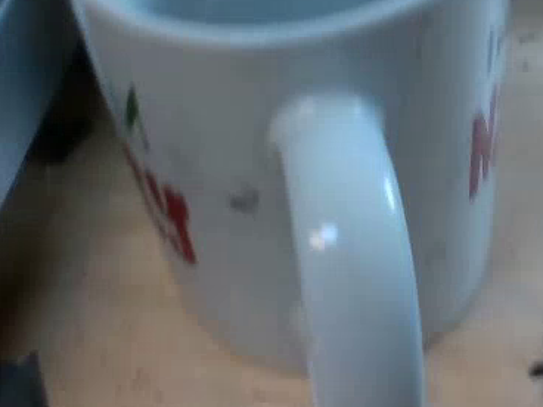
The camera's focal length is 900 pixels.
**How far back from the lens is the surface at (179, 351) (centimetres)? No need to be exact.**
22

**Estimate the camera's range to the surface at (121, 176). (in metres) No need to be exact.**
0.26

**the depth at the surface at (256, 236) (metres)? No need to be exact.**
0.17

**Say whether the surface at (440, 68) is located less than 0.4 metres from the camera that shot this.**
yes

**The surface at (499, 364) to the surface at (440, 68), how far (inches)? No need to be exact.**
3

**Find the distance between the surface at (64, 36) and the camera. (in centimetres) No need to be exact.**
26

